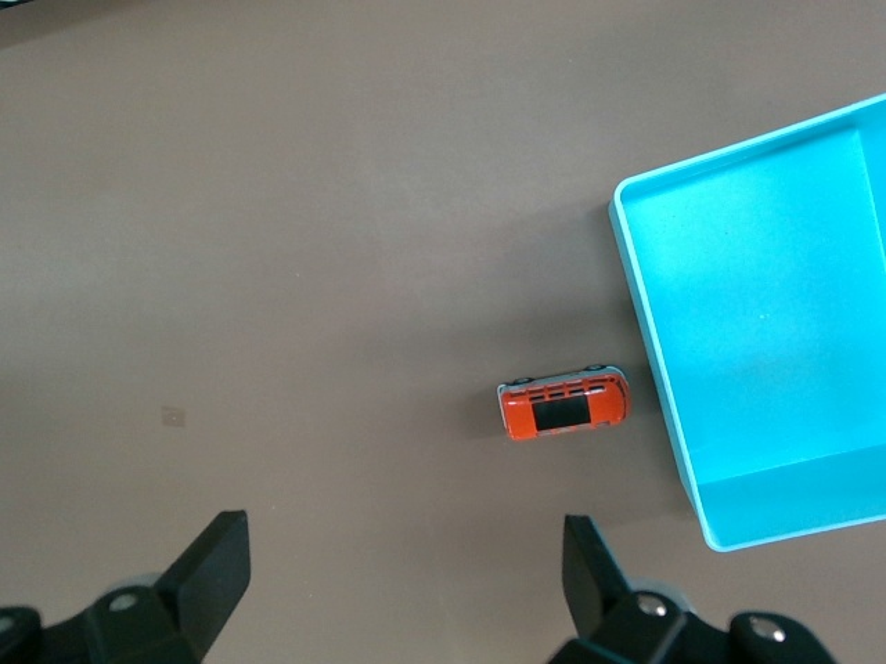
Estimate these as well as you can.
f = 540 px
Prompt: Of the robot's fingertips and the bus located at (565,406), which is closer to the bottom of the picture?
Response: the robot's fingertips

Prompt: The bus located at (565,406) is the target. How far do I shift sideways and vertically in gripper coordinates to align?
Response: right 4.8 inches, down 1.7 inches

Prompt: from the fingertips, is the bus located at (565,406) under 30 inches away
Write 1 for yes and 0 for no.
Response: 1

